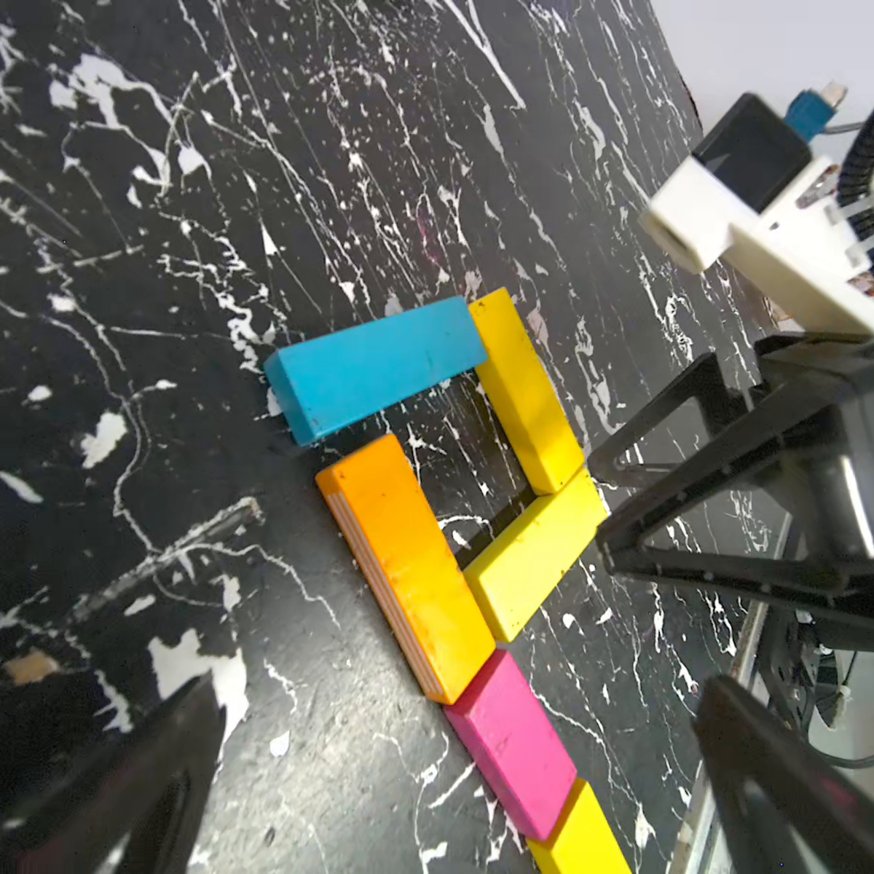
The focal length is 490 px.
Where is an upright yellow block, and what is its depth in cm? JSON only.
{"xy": [529, 400], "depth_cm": 22.2}
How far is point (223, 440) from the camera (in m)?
0.151
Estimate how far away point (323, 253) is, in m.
0.187
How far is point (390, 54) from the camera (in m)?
0.235
